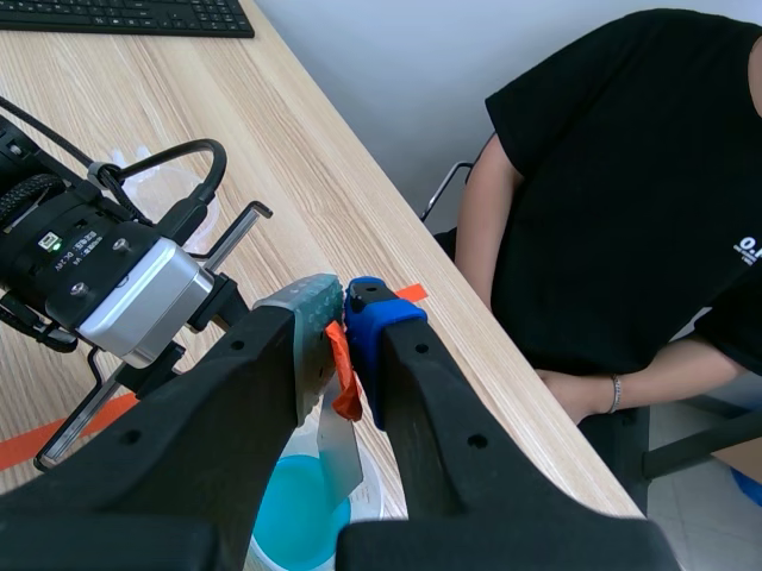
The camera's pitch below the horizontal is 51°.
